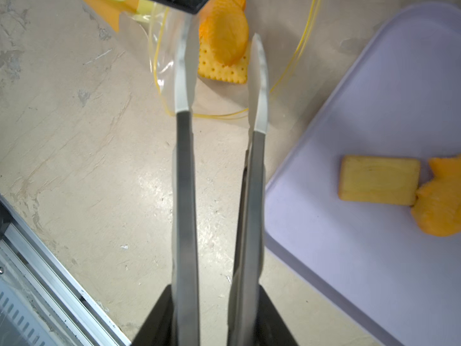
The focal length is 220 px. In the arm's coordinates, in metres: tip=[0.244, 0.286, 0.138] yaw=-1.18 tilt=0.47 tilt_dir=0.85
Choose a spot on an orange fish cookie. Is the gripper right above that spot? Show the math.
Orange fish cookie: at (444, 199)
Where the gripper would land: (216, 300)
Gap right in the image ≈ 0.154 m
Gap up in the image ≈ 0.034 m
Image right, in the arm's axes = (cos(yaw), sin(yaw)) = (cos(-1.18), sin(-1.18)) = (0.381, -0.925)
Image up, in the arm's axes = (-sin(yaw), cos(yaw)) = (0.925, 0.381)
Move = gap right * image right + gap up * image up = 0.154 * (0.381, -0.925) + 0.034 * (0.925, 0.381) = (0.090, -0.129) m
Target = tip + move = (0.244, 0.286) + (0.090, -0.129) = (0.334, 0.157) m
Length of the move = sqrt(0.090^2 + (-0.129)^2) = 0.157 m
Lined up (within 0.02 m)? 0.157 >= 0.02, so no
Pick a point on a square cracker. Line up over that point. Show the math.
Square cracker: at (221, 71)
Where the gripper would land: (216, 300)
Gap right in the image ≈ -0.017 m (as if seen from straight overhead; perspective puts the point's pixel right of the landing spot)
Gap up in the image ≈ 0.131 m
Image right, in the arm's axes = (cos(yaw), sin(yaw)) = (cos(-1.18), sin(-1.18)) = (0.381, -0.925)
Image up, in the arm's axes = (-sin(yaw), cos(yaw)) = (0.925, 0.381)
Move = gap right * image right + gap up * image up = -0.017 * (0.381, -0.925) + 0.131 * (0.925, 0.381) = (0.115, 0.066) m
Target = tip + move = (0.244, 0.286) + (0.115, 0.066) = (0.359, 0.352) m
Length of the move = sqrt(0.115^2 + 0.066^2) = 0.133 m
Lined up before moving (within 0.02 m)? 0.133 >= 0.02, so no
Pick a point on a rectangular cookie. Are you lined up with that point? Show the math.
Rectangular cookie: at (379, 180)
Where the gripper would land: (216, 300)
Gap right in the image ≈ 0.113 m
Gap up in the image ≈ 0.046 m
Image right, in the arm's axes = (cos(yaw), sin(yaw)) = (cos(-1.18), sin(-1.18)) = (0.381, -0.925)
Image up, in the arm's axes = (-sin(yaw), cos(yaw)) = (0.925, 0.381)
Move = gap right * image right + gap up * image up = 0.113 * (0.381, -0.925) + 0.046 * (0.925, 0.381) = (0.086, -0.087) m
Target = tip + move = (0.244, 0.286) + (0.086, -0.087) = (0.330, 0.199) m
Length of the move = sqrt(0.086^2 + (-0.087)^2) = 0.122 m
Lined up (within 0.02 m)? 0.122 >= 0.02, so no
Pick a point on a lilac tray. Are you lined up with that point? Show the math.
Lilac tray: at (407, 286)
Where the gripper would land: (216, 300)
Gap right in the image ≈ 0.145 m
Gap up in the image ≈ -0.040 m (as if seen from straight overhead; perspective puts the point's pixel above the landing spot)
Image right, in the arm's axes = (cos(yaw), sin(yaw)) = (cos(-1.18), sin(-1.18)) = (0.381, -0.925)
Image up, in the arm's axes = (-sin(yaw), cos(yaw)) = (0.925, 0.381)
Move = gap right * image right + gap up * image up = 0.145 * (0.381, -0.925) + (-0.040) * (0.925, 0.381) = (0.018, -0.149) m
Target = tip + move = (0.244, 0.286) + (0.018, -0.149) = (0.262, 0.137) m
Length of the move = sqrt(0.018^2 + (-0.149)^2) = 0.150 m
Lined up (within 0.02 m)? 0.150 >= 0.02, so no
